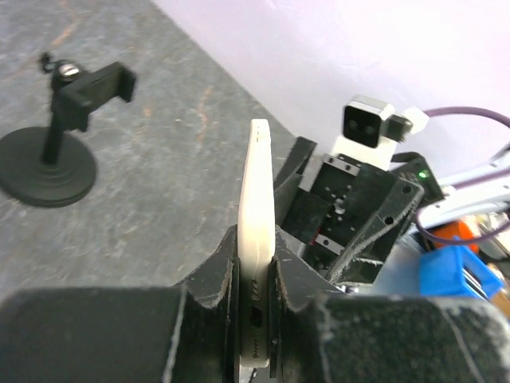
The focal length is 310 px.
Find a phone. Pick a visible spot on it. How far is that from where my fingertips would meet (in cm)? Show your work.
Where the fingertips would meet: at (256, 231), depth ≈ 14.9 cm
Phone: at (256, 209), depth ≈ 11.3 cm
Forward = object depth − fingertip depth = 11.3 − 14.9 = -3.6 cm
Right of the fingertips ≈ 0.1 cm
Down from the fingertips ≈ -1.3 cm
Straight-line distance = √(forward² + right² + down²) = √((-3.6)² + 0.1² + (-1.3)²) = 3.8 cm
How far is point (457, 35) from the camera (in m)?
0.575
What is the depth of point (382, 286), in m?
0.688
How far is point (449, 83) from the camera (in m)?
0.630
